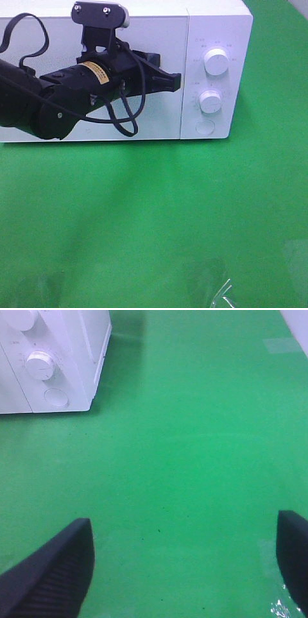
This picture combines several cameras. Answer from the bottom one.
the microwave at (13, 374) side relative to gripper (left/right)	left
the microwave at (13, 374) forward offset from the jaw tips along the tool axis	0.382 metres
